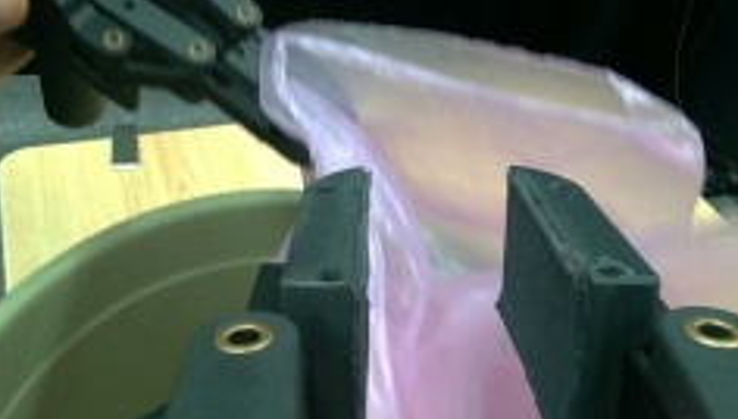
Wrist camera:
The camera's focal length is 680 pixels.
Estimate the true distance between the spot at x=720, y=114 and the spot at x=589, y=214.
about 1.80 m
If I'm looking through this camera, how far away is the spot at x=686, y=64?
about 1.66 m
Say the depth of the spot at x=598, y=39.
about 1.66 m
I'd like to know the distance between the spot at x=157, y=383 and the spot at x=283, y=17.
about 1.30 m
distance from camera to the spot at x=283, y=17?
about 1.47 m
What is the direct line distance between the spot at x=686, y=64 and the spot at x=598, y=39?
about 0.23 m
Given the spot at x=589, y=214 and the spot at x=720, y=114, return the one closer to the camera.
the spot at x=589, y=214
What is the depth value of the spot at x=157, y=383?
about 0.27 m
